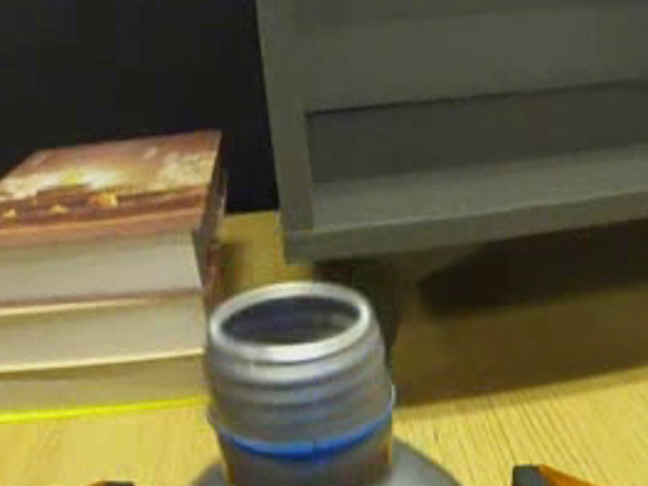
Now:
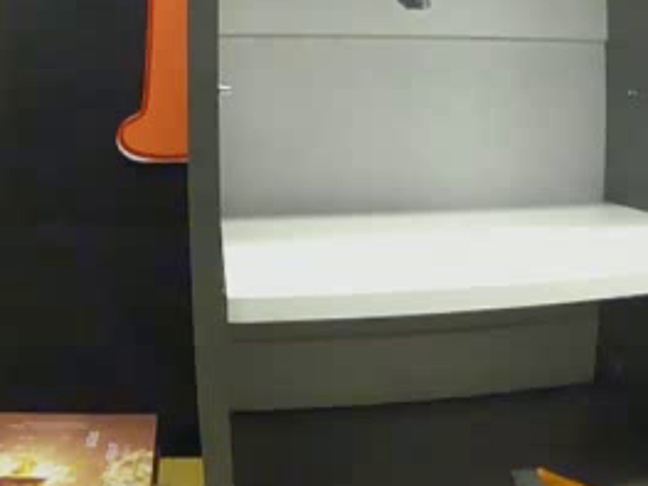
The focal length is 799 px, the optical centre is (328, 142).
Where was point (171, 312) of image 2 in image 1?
[235, 28]
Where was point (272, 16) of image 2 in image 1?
out of view
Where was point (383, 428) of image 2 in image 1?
[475, 108]
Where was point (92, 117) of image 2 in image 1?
out of view
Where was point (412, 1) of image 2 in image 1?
out of view
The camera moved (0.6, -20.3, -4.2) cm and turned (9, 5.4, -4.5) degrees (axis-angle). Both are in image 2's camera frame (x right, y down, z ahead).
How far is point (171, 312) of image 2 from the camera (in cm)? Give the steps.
Match in image 1: (235, 28)
Lens distortion: too large to triangulate
Depth ≈ 86.7 cm
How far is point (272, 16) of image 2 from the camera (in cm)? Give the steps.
Match in image 1: out of view, so can't triangulate
Depth ≈ 68.4 cm
